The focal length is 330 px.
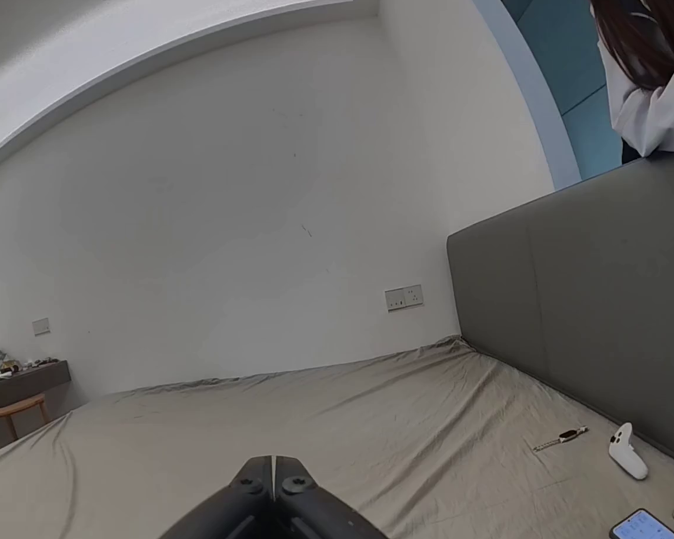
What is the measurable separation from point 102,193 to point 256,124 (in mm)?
968

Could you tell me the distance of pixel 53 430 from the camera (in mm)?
942

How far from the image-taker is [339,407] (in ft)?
3.215

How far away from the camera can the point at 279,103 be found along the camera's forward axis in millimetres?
1605

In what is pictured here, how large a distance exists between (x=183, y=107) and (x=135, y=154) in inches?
14.93

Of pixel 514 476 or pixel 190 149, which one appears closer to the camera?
pixel 514 476

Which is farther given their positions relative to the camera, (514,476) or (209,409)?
(209,409)

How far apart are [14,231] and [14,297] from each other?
475 mm

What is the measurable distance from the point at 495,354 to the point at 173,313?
1.487 metres

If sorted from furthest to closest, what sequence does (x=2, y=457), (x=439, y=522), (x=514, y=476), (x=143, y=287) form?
1. (x=143, y=287)
2. (x=2, y=457)
3. (x=514, y=476)
4. (x=439, y=522)

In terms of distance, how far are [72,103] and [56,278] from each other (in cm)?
115.4

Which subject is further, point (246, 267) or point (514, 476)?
point (246, 267)

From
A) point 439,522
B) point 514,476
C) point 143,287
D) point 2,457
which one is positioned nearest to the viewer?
point 439,522

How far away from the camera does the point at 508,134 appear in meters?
0.902

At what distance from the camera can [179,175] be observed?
62.33 inches

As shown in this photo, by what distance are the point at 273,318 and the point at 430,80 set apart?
1.324m

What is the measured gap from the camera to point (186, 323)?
1.550 meters

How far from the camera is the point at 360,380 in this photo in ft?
4.015

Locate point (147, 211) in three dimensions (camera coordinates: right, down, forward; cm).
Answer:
(-98.8, -33.9, 157.3)

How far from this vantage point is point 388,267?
1574 millimetres

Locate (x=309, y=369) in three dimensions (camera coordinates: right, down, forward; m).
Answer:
(-0.126, 0.470, 1.523)

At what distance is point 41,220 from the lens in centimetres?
156.6

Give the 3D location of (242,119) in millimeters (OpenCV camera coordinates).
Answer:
(-461, -800, 1600)
